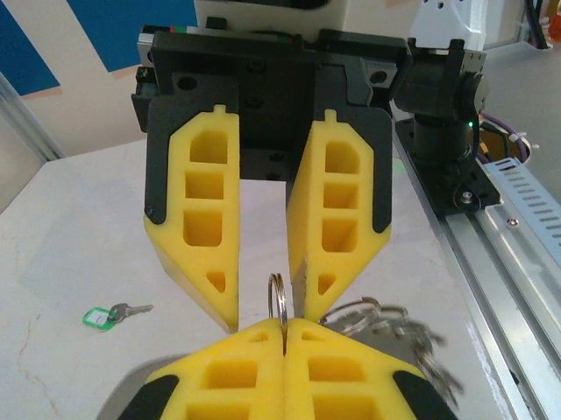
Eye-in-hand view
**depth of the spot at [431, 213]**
388 millimetres

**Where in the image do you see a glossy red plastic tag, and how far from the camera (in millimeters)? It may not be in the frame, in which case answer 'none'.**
none

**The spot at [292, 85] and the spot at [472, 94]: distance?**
289 millimetres

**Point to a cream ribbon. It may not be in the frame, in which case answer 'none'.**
none

